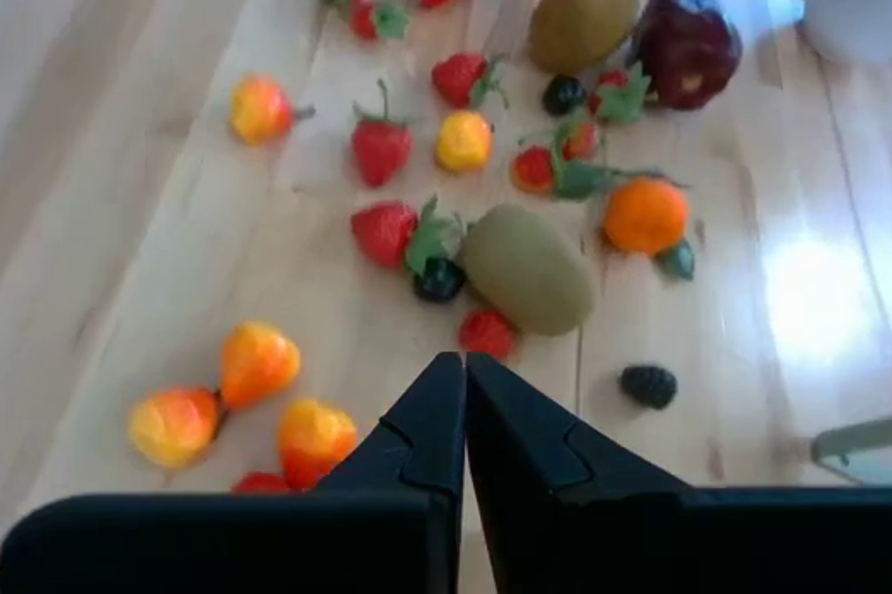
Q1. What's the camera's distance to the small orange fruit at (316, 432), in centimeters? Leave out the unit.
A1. 21.5

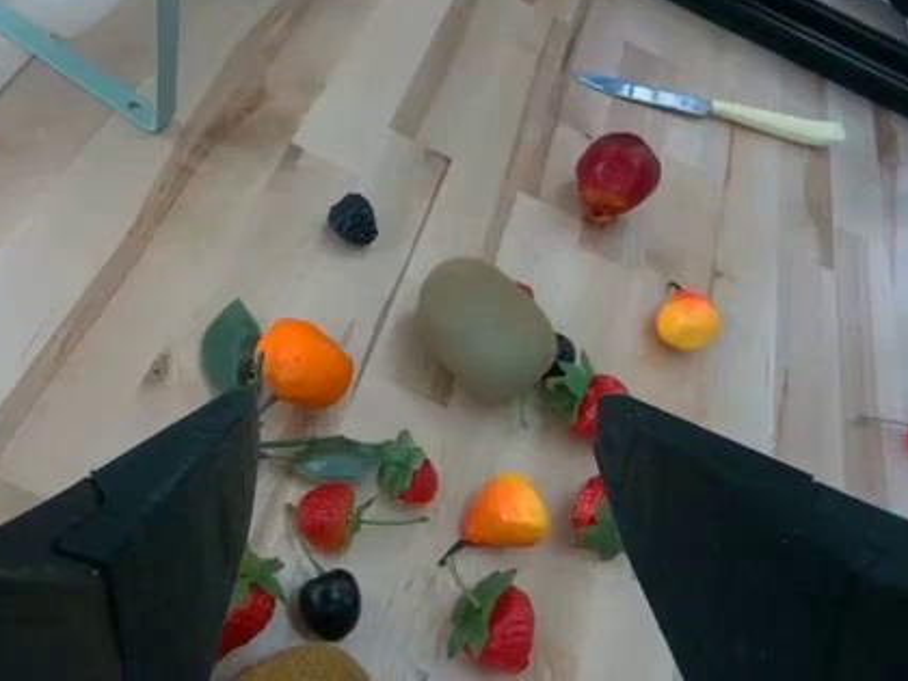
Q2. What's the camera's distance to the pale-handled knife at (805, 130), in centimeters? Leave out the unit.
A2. 51.4

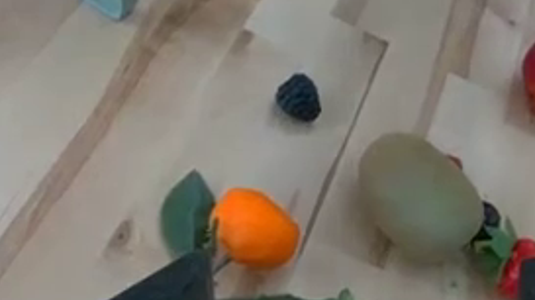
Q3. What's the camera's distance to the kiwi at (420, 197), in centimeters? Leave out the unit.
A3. 31.8

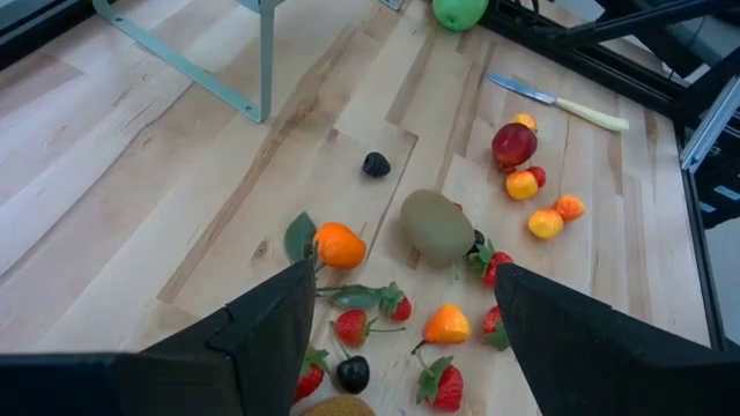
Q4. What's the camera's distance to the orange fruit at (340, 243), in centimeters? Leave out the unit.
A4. 28.7

